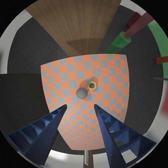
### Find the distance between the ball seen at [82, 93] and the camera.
around 24.0 centimetres

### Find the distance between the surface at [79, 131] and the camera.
around 32.9 centimetres

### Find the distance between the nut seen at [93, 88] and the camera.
around 26.8 centimetres

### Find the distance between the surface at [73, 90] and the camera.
around 29.2 centimetres

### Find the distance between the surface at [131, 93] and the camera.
around 120.8 centimetres

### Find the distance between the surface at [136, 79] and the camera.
around 115.9 centimetres

